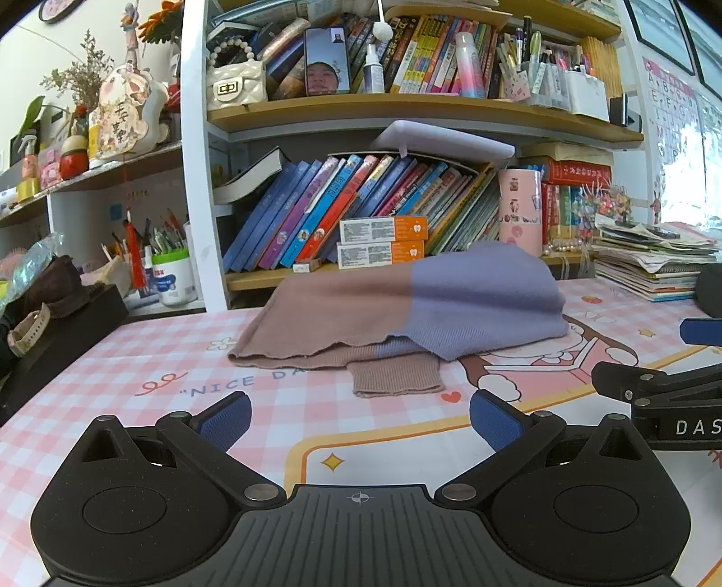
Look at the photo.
Question: What's the distance to the point at (548, 315) from the camera position in cm?
Answer: 35.6 centimetres

Question: what depth is the tabletop at (135, 361) at
Give it in cm.
Answer: 34.8 centimetres

Question: Which is closer to the camera if you compare the point at (412, 360) and the point at (435, 195)?
Answer: the point at (412, 360)

Question: Compare the depth of the point at (364, 407) and the point at (579, 229); which is closer to the camera?
Answer: the point at (364, 407)

Question: Let me check the distance from the tabletop at (135, 361) to the point at (548, 315). Give it in cm.
Answer: 50.5 centimetres

Question: I'm wondering how far the point at (214, 155) is from the point at (579, 229). Give it in cm.
Answer: 76.4 centimetres

Question: Next, the distance between the point at (412, 360) and the point at (435, 195). Give it in cm.
Answer: 37.6 centimetres

Question: Estimate the distance from the camera to the point at (319, 402). Give it in cm.
Answer: 26.4 centimetres

